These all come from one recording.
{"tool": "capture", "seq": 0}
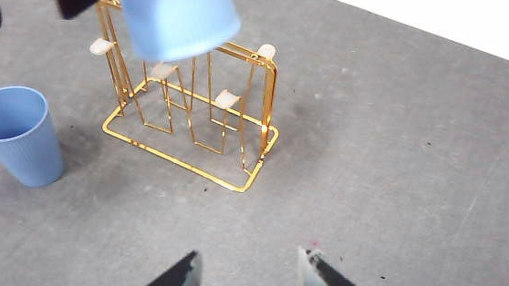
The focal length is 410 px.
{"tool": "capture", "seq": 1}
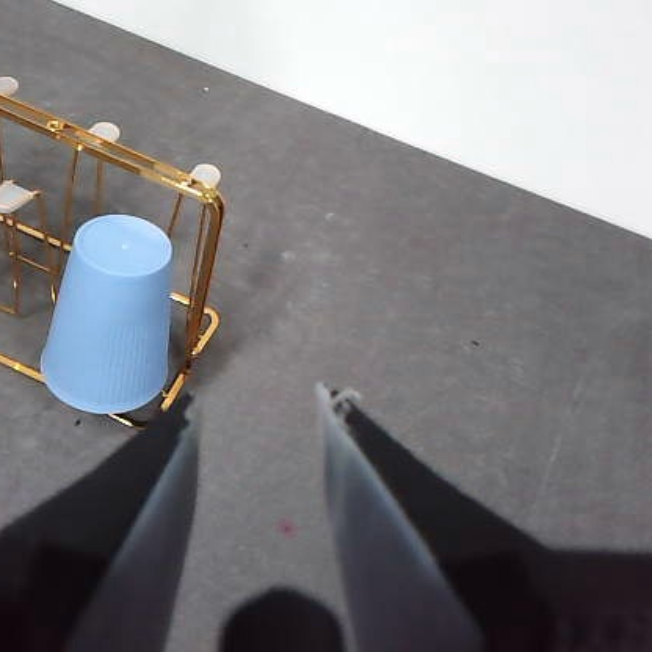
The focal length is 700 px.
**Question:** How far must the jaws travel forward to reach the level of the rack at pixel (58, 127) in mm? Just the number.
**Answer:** 313

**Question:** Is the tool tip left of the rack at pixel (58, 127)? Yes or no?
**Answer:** No

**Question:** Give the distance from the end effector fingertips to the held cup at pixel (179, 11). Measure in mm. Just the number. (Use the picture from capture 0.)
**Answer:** 201

